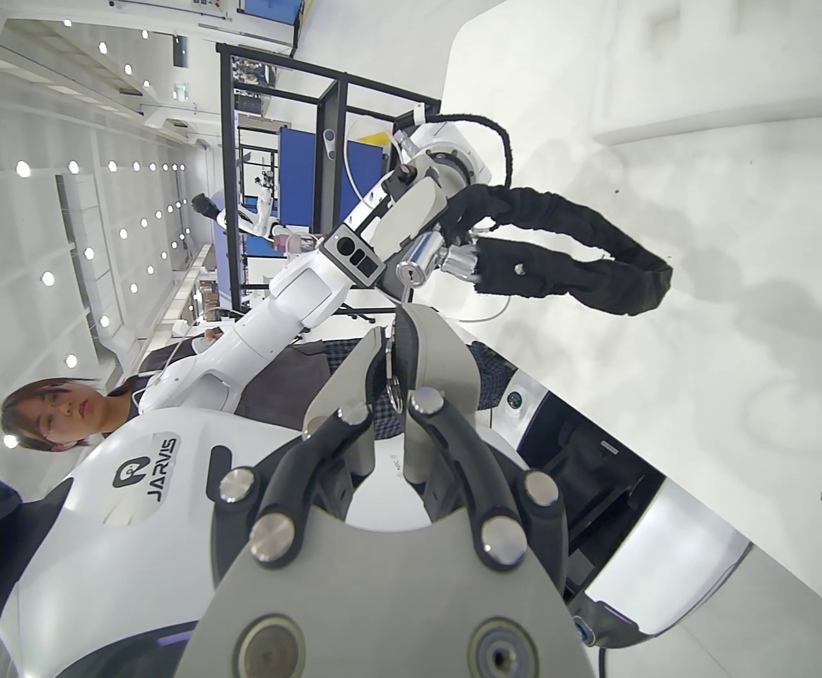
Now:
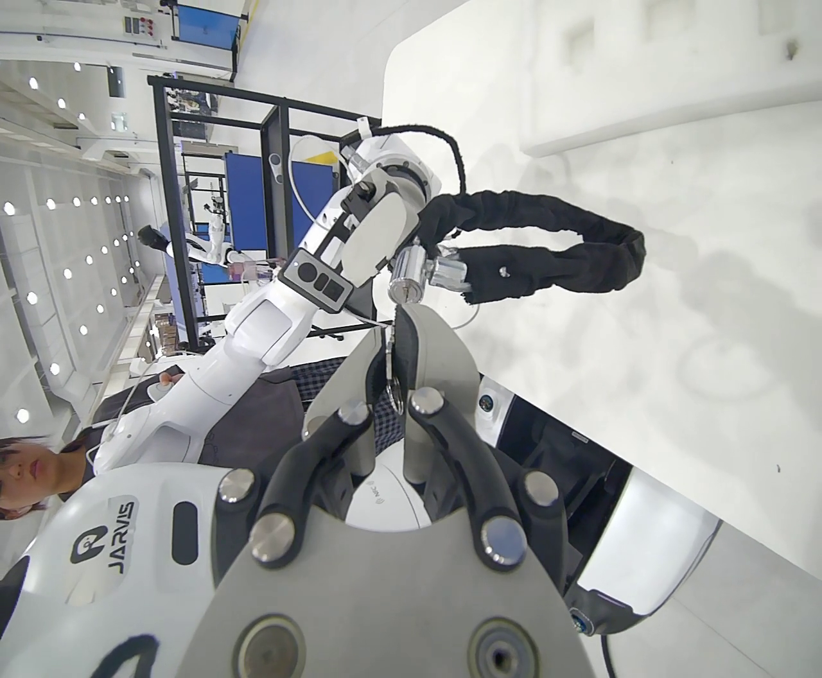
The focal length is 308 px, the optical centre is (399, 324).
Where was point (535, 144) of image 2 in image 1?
[605, 131]
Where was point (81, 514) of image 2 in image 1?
[126, 445]
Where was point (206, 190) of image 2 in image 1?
[258, 164]
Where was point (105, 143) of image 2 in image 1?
[166, 111]
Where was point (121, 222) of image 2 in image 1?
[175, 189]
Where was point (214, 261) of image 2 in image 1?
[260, 233]
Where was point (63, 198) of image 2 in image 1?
[124, 161]
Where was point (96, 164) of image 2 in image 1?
[156, 131]
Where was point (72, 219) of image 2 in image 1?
[131, 182]
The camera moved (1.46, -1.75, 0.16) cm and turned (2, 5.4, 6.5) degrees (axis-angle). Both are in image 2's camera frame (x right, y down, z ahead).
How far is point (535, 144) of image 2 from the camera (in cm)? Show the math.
In image 1: (605, 131)
Lens distortion: too large to triangulate
Estimated depth ≈ 38.0 cm
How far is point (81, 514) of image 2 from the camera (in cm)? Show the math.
In image 1: (126, 445)
Lens distortion: too large to triangulate
Estimated depth ≈ 27.0 cm
